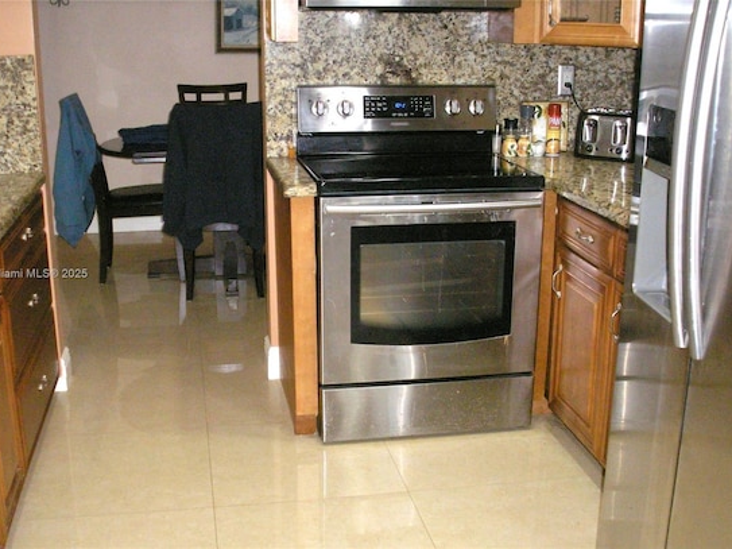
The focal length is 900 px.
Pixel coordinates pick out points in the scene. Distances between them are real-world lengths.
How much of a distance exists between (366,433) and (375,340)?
342 mm

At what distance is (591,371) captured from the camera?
112 inches

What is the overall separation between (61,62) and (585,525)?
4915 millimetres

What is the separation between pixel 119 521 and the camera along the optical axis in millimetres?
2614

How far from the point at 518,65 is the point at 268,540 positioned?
6.82ft

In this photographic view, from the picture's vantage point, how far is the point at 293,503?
2728 mm

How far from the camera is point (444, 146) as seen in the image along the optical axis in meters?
3.52

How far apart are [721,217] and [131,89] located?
531cm

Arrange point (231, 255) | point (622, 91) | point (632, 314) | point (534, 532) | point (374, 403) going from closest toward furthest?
point (632, 314) < point (534, 532) < point (374, 403) < point (622, 91) < point (231, 255)

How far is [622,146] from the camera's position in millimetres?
3371

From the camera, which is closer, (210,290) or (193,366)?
(193,366)

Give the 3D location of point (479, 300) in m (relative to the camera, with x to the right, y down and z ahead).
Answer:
(0.39, 0.09, 3.08)

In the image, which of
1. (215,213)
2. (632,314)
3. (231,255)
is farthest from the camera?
(231,255)

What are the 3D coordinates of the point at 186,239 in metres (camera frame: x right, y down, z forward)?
(-0.93, -0.18, 4.62)

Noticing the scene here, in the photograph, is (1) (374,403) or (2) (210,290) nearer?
(1) (374,403)

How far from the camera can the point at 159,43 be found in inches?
244

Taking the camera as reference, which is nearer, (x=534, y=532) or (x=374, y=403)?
(x=534, y=532)

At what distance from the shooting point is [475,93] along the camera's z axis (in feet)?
11.5

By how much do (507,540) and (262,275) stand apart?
8.80 ft

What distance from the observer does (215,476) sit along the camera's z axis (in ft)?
9.47

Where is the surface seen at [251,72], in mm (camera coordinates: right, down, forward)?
(-826, -1457, 6437)

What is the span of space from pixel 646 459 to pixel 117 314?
3.20 meters

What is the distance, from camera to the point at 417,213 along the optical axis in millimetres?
2909
